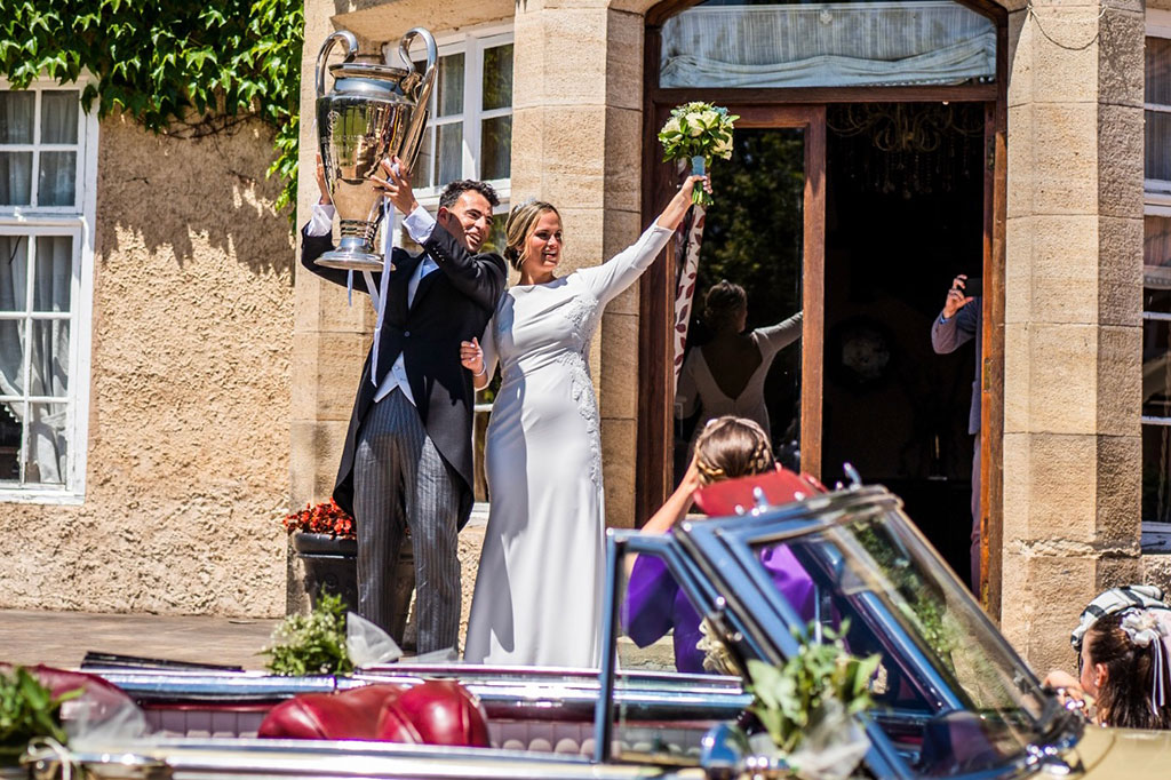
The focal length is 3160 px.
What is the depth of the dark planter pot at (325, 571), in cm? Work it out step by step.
Endpoints: (314, 532), (314, 608)
True span ≈ 32.5 cm
Apparent span = 608 − 532 = 76 px
Depth = focal length × true span ÷ apparent span = 3160 × 32.5 ÷ 76 = 1351.3 cm
